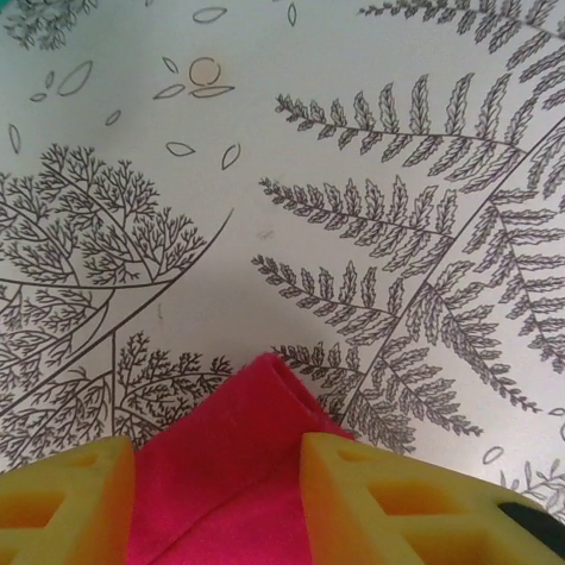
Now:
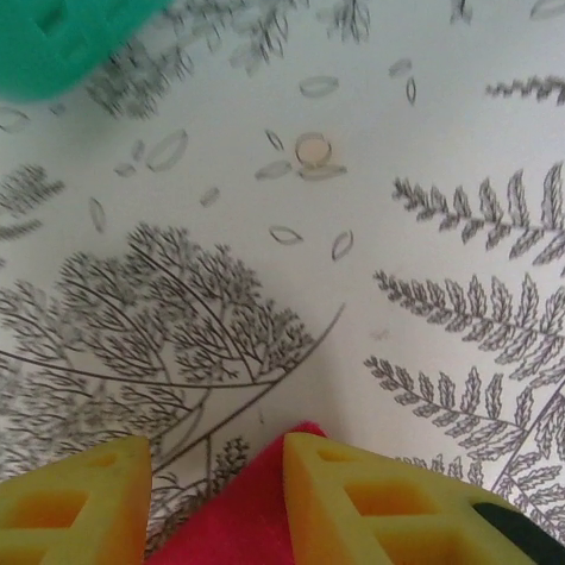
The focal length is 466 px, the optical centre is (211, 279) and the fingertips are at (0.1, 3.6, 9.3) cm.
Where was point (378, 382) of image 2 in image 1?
[265, 278]
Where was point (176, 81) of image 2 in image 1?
[82, 14]
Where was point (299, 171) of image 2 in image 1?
[192, 92]
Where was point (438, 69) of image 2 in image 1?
out of view
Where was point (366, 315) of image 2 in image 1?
[253, 218]
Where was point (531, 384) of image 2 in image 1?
[401, 275]
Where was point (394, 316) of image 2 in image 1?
[278, 218]
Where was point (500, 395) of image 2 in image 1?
[374, 286]
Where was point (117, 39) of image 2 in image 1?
out of view
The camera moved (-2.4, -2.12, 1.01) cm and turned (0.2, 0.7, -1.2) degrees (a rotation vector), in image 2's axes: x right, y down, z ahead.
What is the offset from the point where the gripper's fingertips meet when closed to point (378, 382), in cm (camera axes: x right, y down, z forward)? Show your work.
In image 1: (265, 278)
Lens distortion: small
Without the rotation = (265, 278) rotated by (-0.2, -0.7, 1.2) degrees = (259, 281)
Parallax in x = 259 − 378 = -119 px
Pixels from centre = 259 − 211 = 48 px
Depth = (focal length × move right − pixels from centre × move ahead) / parallax = (466 × (-2.4) − 48 × 1.01) / (-119) = (-1118.4 − 48.48) / (-119) = -1166.88 / (-119) = 9.8 cm
Right of the camera = (x − centre x) × depth / focal length = (378 − 211) × 9.8 / 466 = 3.5 cm
Down from the camera = (y − centre y) × depth / focal length = (382 − 279) × 9.8 / 466 = 2.2 cm
Offset = (right, down, depth) − fingertips = (3.5, 2.2, 9.8) − (0.1, 3.6, 9.3) = (3.4, -1.4, 0.5) cm
Would closing now pinch that exact spot? maybe
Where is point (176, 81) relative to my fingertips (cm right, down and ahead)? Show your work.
In image 1: (82, 14)
Lens distortion: small
Without the rotation = (82, 14) rotated by (-0.2, -0.7, 1.2) degrees = (82, 13)
Parallax in x = 82 − 176 = -94 px
Pixels from centre = 82 − 211 = -129 px
Depth = (focal length × move right − pixels from centre × move ahead) / parallax = (466 × (-2.4) − (-129) × 1.01) / (-94) = (-1118.4 − (-130.29)) / (-94) = -988.11 / (-94) = 10.5 cm
Right of the camera = (x − centre x) × depth / focal length = (176 − 211) × 10.5 / 466 = -0.8 cm
Down from the camera = (y − centre y) × depth / focal length = (81 − 279) × 10.5 / 466 = -4.5 cm
Offset = (right, down, depth) − fingertips = (-0.8, -4.5, 10.5) − (0.1, 3.6, 9.3) = (-0.9, -8.1, 1.2) cm
Would closing now pinch that exact spot? no
